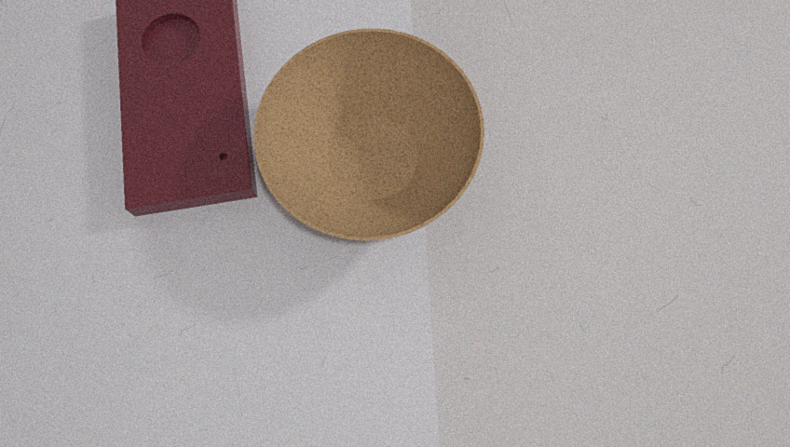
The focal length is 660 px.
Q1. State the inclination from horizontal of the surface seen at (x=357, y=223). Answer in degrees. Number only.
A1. 47

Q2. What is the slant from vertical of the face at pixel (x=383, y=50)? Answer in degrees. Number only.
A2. 34

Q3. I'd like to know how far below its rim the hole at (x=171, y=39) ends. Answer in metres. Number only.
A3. 0.005

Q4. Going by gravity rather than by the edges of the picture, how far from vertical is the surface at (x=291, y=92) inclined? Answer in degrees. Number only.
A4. 36

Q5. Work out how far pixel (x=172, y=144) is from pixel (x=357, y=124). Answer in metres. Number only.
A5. 0.094

